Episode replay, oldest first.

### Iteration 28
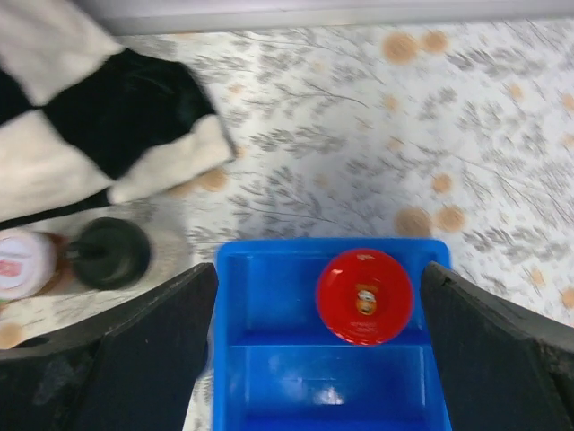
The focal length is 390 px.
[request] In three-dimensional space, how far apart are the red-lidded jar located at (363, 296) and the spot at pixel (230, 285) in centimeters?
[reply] 13.3
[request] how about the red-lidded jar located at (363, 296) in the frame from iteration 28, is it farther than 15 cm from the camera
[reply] yes
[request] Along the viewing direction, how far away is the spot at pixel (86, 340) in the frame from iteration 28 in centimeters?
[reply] 7.8

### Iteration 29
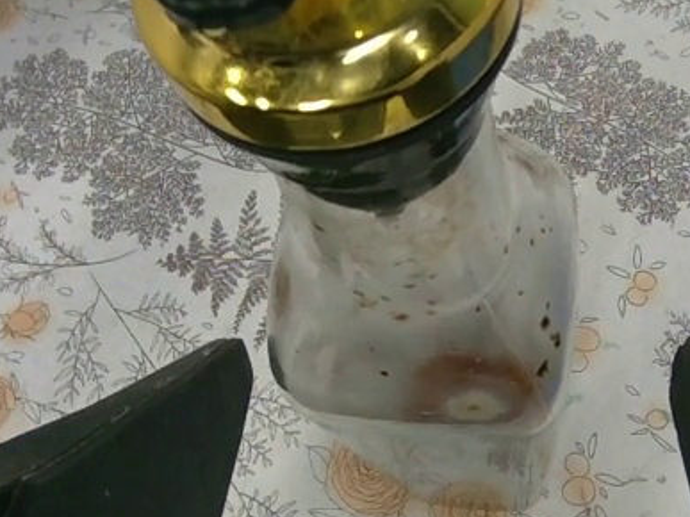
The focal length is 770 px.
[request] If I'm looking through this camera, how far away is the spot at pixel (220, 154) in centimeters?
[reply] 38.2
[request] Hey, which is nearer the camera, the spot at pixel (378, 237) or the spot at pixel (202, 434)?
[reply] spot at pixel (378, 237)
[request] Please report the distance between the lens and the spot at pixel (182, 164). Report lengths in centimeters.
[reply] 38.4
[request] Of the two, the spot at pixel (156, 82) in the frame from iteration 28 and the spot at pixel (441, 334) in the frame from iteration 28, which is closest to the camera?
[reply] spot at pixel (441, 334) in the frame from iteration 28
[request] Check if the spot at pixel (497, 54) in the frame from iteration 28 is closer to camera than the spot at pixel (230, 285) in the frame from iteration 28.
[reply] no
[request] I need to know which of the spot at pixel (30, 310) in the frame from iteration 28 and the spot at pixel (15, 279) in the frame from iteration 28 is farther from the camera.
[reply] spot at pixel (30, 310) in the frame from iteration 28
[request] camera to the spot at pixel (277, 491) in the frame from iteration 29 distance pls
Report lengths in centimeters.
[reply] 31.2
